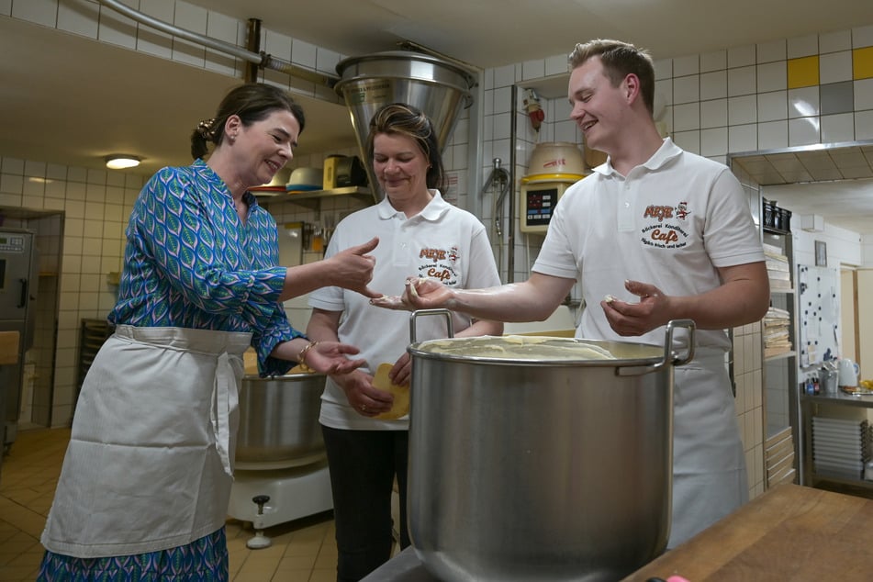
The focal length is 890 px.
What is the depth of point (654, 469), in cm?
120.6
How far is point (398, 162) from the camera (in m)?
2.134
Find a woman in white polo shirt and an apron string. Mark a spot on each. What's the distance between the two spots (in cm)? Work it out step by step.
Woman in white polo shirt: pixel (387, 331), depth ≈ 209.3 cm
Apron string: pixel (224, 408), depth ≈ 188.2 cm
Offset across the image ≈ 36.7 cm
Depth offset = 209.3 − 188.2 = 21.1 cm
Total distance = √(offset across the image² + depth offset²) = √(36.7² + 21.1²) = 42.3 cm
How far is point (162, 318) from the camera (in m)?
1.808
